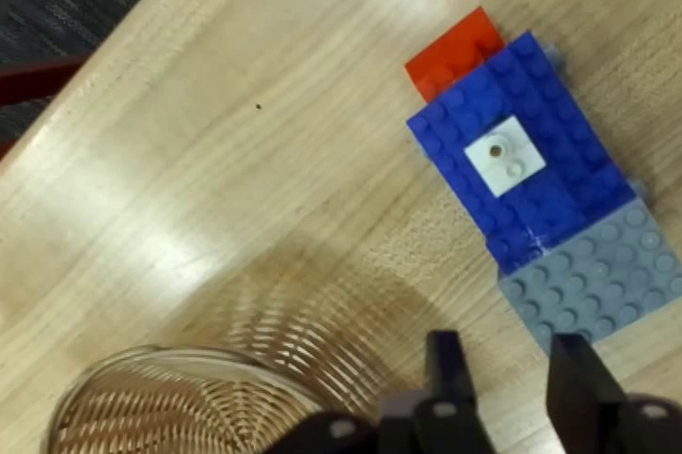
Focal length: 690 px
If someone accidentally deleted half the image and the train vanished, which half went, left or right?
right
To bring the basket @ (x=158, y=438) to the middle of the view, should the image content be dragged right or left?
right
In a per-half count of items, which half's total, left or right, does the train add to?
right
